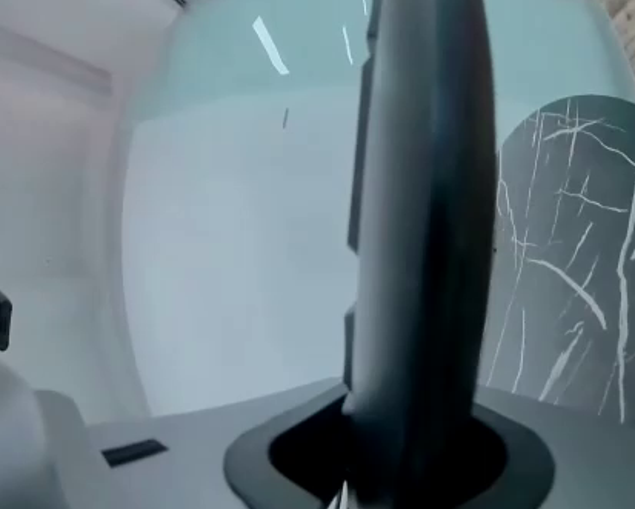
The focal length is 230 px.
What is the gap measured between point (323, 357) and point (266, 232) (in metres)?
0.542

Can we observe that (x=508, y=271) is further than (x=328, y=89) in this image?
No

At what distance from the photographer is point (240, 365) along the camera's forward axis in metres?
1.059

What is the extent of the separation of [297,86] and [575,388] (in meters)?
1.127

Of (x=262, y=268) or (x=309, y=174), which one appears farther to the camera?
(x=262, y=268)

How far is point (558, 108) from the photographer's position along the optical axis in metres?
0.169

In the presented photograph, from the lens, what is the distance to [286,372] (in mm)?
973

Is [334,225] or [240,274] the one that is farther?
[240,274]

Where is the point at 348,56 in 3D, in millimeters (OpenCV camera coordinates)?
(70, -759, 744)

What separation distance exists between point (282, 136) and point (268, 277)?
552mm

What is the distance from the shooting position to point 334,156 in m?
0.808

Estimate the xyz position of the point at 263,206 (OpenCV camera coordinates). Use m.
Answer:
(-0.213, -0.185, 0.932)

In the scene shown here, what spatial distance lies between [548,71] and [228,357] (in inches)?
67.78

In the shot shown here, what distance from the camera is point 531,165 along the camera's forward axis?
0.250 meters

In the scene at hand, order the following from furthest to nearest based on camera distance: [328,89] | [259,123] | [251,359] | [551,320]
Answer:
[251,359] > [259,123] > [328,89] > [551,320]

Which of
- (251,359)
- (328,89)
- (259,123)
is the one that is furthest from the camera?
(251,359)

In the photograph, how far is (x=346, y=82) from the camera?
760 millimetres

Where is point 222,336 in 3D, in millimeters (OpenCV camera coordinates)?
(-459, 372, 1077)

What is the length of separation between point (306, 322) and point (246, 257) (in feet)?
1.173

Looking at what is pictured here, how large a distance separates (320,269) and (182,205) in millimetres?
755

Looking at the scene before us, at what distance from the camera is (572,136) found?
15.0 cm

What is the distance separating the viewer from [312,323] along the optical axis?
902 mm

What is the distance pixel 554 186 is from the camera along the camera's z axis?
19.3 centimetres
